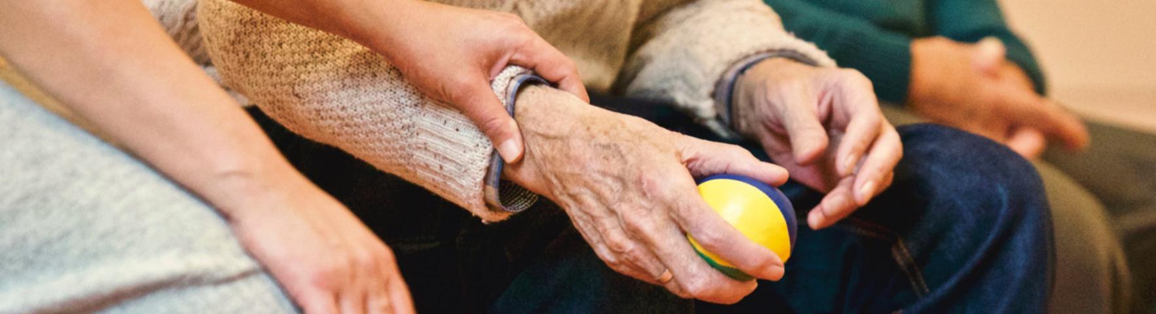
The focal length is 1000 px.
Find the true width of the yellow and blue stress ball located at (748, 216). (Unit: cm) 6.2
